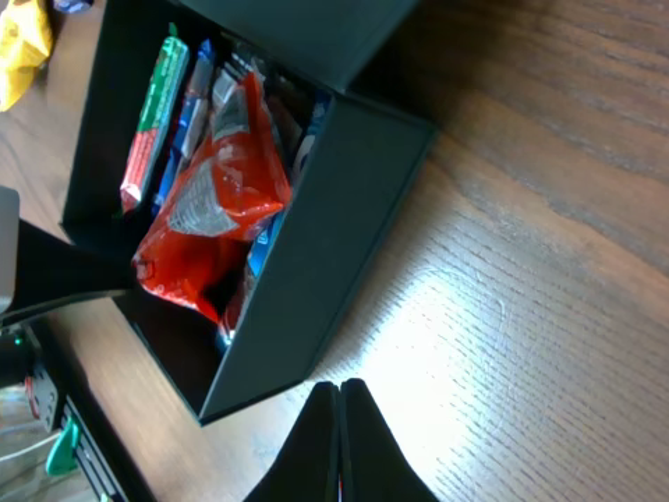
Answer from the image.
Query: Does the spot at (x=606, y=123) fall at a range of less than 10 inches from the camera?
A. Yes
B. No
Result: A.
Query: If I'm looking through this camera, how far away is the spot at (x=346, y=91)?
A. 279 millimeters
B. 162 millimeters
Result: B.
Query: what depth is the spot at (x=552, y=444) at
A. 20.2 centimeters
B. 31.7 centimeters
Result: A.
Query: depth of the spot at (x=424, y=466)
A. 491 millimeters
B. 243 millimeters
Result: B.
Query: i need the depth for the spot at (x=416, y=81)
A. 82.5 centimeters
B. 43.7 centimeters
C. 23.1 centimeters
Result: C.
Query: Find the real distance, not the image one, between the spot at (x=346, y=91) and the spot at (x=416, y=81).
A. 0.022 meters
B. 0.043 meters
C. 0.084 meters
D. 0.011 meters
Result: C.
